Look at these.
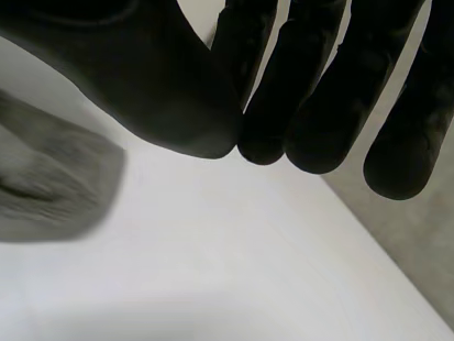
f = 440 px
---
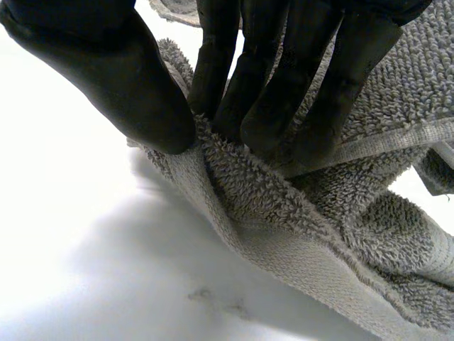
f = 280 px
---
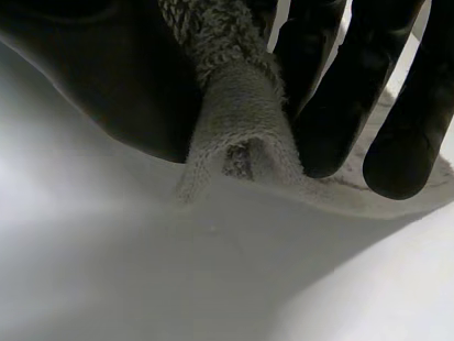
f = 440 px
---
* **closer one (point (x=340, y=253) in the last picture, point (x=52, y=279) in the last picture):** point (x=52, y=279) in the last picture
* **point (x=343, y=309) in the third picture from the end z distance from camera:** 0.445 m
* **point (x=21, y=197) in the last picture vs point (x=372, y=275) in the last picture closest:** point (x=21, y=197) in the last picture
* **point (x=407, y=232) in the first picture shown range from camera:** 0.636 m
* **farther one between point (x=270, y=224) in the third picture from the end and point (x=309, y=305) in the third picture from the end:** point (x=270, y=224) in the third picture from the end
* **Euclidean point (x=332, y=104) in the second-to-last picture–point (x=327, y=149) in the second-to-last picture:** 0.018 m
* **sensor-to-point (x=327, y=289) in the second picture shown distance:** 0.114 m
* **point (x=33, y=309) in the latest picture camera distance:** 0.140 m
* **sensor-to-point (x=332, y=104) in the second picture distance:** 0.106 m
